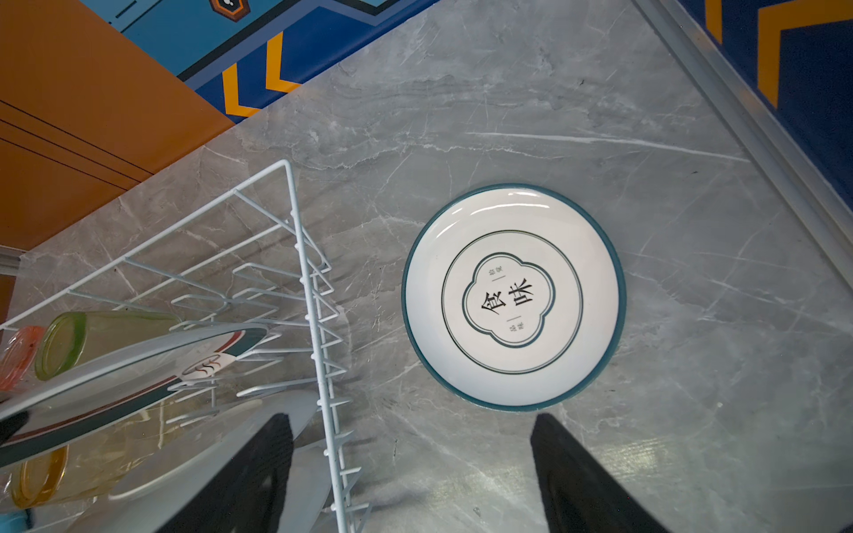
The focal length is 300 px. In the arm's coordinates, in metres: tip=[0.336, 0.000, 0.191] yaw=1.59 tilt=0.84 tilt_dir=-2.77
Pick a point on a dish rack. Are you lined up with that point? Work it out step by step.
Dish rack: pixel (268, 298)
Where the gripper would land, going straight down: (485, 385)
Gap right in the image ~ -0.255 m
Gap up in the image ~ 0.085 m
Image right, in the arm's axes = (cos(yaw), sin(yaw)) = (cos(1.59), sin(1.59)) = (-0.019, 1.000)
Image up, in the arm's axes = (-sin(yaw), cos(yaw)) = (-1.000, -0.019)
Move = gap right * image right + gap up * image up = -0.255 * (-0.019, 1.000) + 0.085 * (-1.000, -0.019) = (-0.080, -0.257) m
New position = tip + move = (0.336, 0.000) + (-0.080, -0.257) = (0.256, -0.257) m
Length of the move = sqrt((-0.080)**2 + (-0.257)**2) = 0.269 m
Lined up (within 0.02 m)? 0.269 >= 0.02, so no
